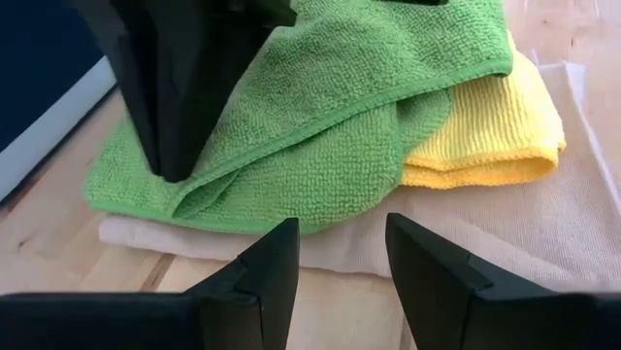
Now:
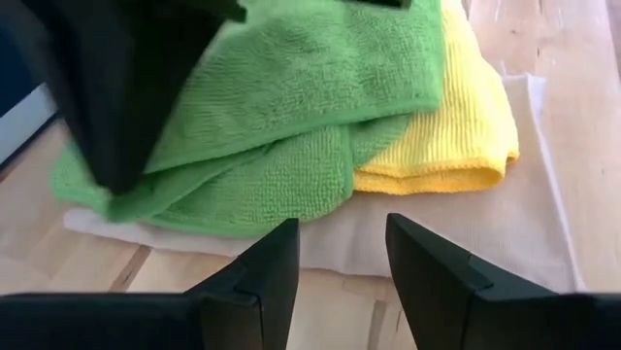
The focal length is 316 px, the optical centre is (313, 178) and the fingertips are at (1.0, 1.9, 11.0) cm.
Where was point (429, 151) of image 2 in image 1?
[472, 142]
